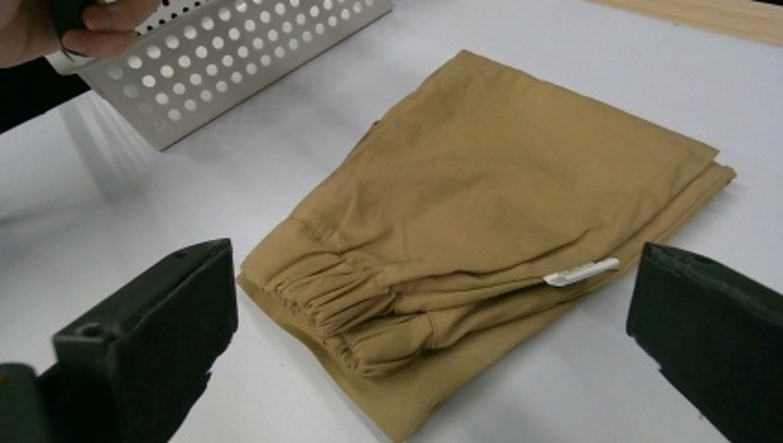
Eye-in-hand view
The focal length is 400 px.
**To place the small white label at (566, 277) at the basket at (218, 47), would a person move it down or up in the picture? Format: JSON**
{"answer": "up"}

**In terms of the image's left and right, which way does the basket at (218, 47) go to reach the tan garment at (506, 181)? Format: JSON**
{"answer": "right"}

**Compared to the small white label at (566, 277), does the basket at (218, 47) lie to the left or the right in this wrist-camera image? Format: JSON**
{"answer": "left"}

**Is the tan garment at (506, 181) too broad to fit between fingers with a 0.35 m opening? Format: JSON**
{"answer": false}

